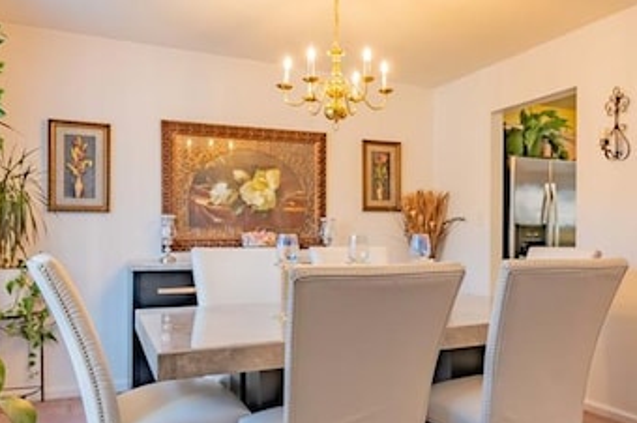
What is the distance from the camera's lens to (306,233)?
180 inches

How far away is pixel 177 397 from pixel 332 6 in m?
2.31

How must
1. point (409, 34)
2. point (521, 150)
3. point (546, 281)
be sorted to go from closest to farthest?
point (546, 281)
point (409, 34)
point (521, 150)

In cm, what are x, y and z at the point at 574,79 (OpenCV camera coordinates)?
(165, -85, 356)

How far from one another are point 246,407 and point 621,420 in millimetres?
2277

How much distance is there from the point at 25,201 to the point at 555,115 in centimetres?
417

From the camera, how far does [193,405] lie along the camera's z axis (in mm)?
2029

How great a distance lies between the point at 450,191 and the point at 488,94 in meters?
0.87

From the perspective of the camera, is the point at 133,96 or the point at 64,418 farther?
the point at 133,96

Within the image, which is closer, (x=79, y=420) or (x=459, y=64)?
(x=79, y=420)

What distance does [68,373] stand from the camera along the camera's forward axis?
3967mm

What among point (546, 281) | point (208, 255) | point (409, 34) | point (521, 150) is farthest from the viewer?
point (521, 150)

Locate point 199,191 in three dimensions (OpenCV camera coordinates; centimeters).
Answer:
(-85, -13, 433)

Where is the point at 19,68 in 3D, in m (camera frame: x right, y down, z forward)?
(-1.89, -0.90, 3.99)

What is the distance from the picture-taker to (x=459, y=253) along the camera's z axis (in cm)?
468

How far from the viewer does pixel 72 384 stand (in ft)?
13.0

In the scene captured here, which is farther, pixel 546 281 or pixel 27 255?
pixel 27 255

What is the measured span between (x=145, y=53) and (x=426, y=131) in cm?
233

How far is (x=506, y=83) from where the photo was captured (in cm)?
417

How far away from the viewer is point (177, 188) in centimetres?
428

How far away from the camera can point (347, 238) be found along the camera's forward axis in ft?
15.5

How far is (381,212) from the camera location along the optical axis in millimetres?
4861

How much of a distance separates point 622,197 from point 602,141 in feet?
1.23
